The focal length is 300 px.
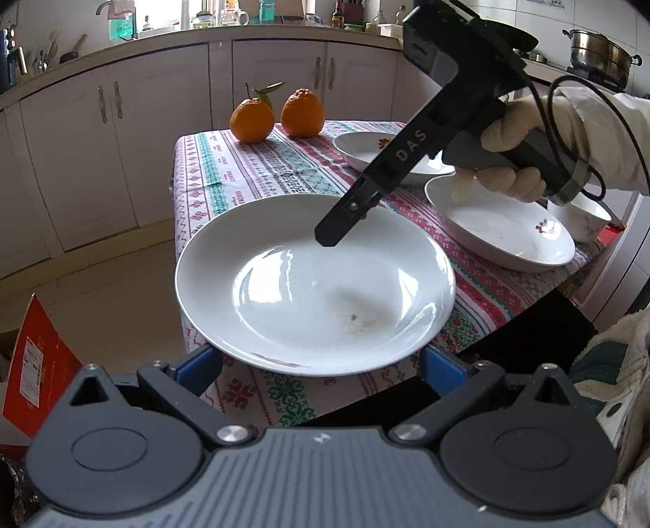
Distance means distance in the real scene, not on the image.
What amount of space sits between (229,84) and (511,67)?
108.4cm

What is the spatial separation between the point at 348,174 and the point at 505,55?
0.282m

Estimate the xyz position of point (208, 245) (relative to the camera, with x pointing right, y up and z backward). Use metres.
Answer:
(-0.083, 0.020, -0.210)

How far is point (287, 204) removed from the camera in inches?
10.17

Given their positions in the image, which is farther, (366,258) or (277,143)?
(277,143)

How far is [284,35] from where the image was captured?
86.2 cm

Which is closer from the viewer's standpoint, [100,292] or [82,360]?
[82,360]

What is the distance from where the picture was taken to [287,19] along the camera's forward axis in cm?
113.2

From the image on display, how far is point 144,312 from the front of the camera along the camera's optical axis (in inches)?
36.76

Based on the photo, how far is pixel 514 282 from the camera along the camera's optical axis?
0.236 metres

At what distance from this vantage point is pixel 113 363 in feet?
2.525

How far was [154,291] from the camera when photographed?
1007 mm

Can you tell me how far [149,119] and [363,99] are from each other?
911 mm

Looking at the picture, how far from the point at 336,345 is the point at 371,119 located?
1380 mm

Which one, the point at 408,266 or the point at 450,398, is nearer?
the point at 450,398

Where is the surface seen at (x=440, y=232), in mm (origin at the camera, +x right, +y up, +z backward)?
(122, 42, -295)

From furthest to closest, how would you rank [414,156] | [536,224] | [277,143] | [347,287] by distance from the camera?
1. [277,143]
2. [536,224]
3. [347,287]
4. [414,156]

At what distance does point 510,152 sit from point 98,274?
1.381 metres

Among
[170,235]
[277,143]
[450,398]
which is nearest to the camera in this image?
[450,398]

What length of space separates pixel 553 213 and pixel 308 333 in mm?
378

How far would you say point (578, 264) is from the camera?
0.271 metres

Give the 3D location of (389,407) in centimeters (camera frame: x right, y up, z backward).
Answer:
(3.7, -7.4, -15.3)

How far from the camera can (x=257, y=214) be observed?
9.70 inches
